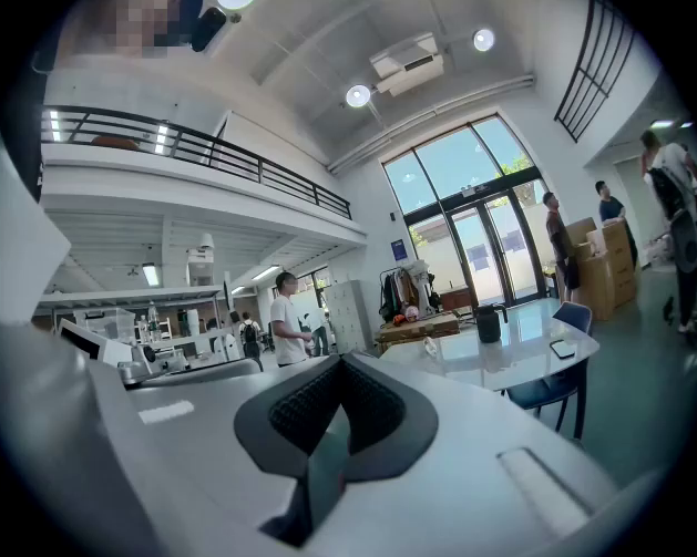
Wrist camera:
Prompt: Locate the jug with one point.
Response: x=488, y=323

Prompt: Answer this for the image: the spot at pixel x=326, y=319 closer to the camera than the spot at pixel x=387, y=305?
Response: no

